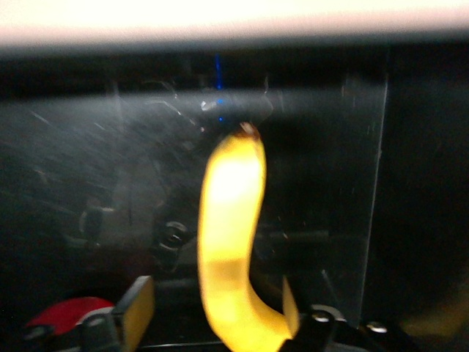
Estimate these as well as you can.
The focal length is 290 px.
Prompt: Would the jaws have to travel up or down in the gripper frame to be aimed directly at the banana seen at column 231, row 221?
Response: up

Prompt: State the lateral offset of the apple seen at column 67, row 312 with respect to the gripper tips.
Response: left 109 millimetres

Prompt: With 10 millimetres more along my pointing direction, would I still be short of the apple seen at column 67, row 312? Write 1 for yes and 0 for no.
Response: 1

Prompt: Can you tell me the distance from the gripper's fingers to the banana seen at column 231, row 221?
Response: approx. 38 millimetres

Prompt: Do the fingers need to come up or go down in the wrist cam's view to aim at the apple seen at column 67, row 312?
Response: down

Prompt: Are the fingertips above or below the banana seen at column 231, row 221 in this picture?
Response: below

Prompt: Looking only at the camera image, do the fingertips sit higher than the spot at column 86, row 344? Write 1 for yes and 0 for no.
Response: 1

